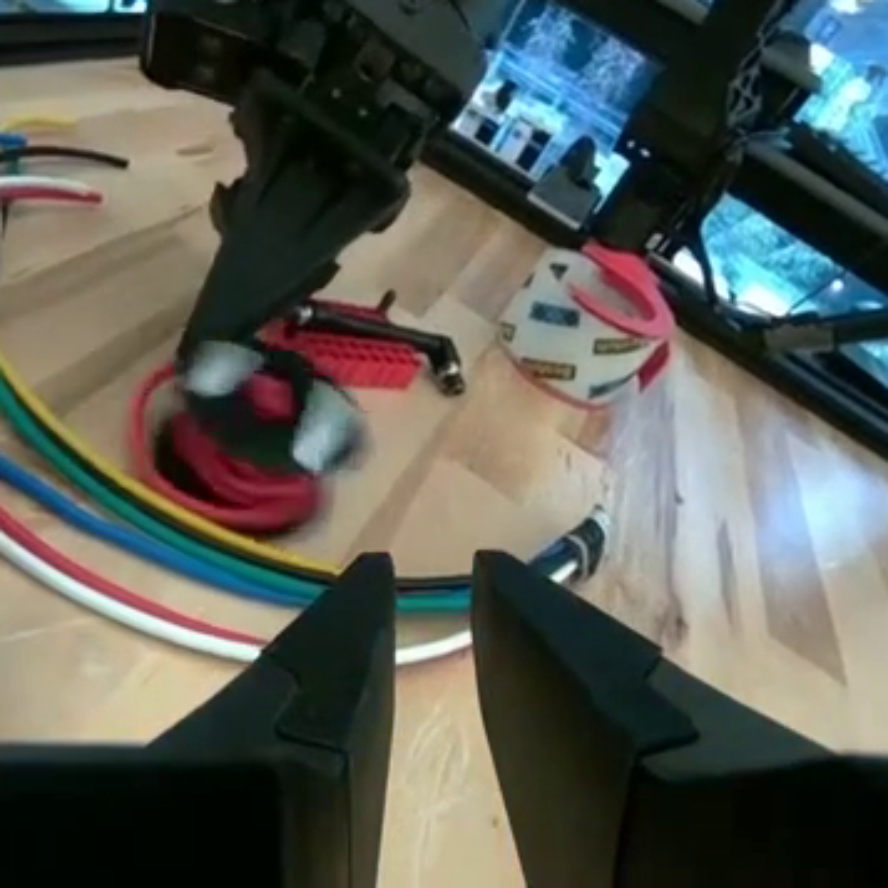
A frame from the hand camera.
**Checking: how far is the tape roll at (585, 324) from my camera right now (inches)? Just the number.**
17.0

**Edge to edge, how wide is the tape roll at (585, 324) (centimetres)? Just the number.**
9.6

